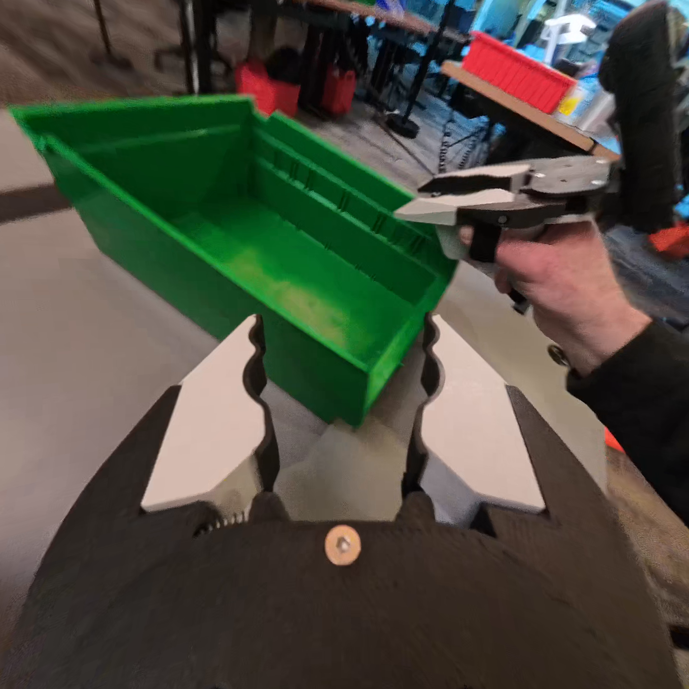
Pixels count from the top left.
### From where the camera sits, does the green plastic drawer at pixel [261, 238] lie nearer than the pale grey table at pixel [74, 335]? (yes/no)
No.

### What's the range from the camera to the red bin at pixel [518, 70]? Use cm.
Around 107.0 centimeters.

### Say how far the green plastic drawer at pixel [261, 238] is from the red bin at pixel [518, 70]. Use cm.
Around 137.1 centimeters.

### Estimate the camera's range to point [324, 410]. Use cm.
Around 21.5 centimeters.

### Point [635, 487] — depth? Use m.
Around 1.188 meters.

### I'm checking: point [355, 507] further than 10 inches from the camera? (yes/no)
No.

